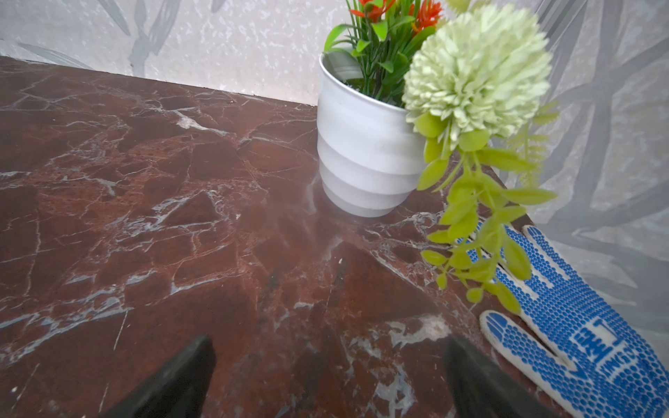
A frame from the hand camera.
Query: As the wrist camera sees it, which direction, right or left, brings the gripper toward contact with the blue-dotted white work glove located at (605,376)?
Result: right
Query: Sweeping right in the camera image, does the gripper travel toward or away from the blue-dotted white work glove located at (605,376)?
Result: toward
